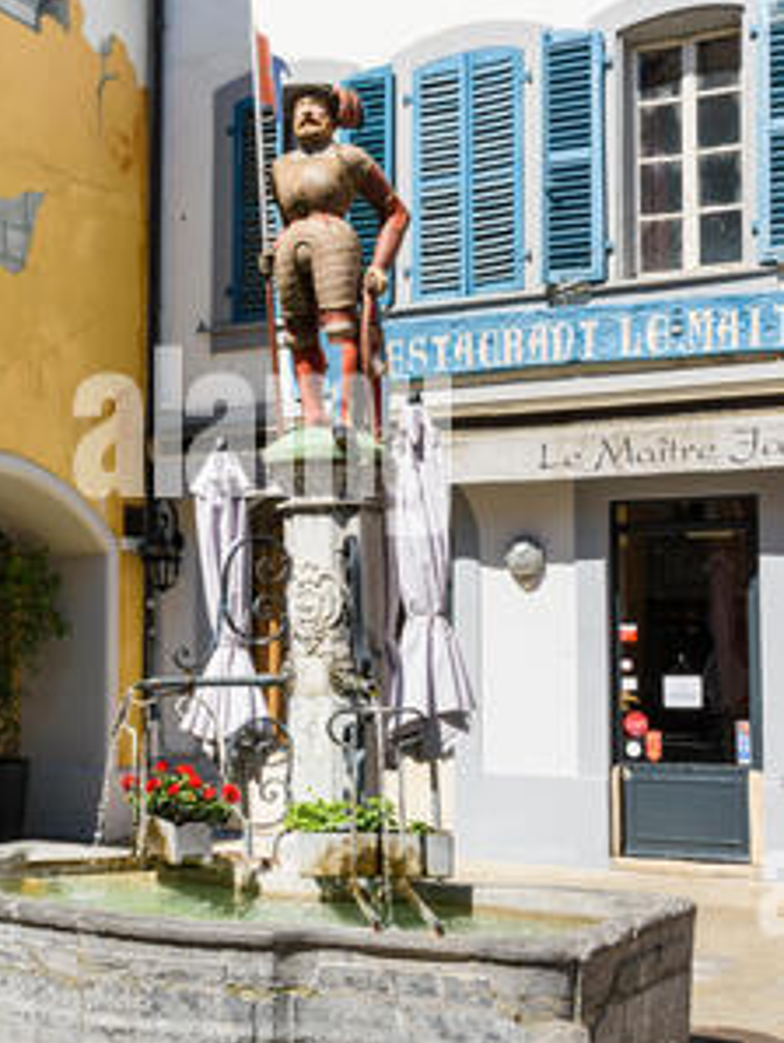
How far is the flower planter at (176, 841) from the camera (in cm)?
784.8
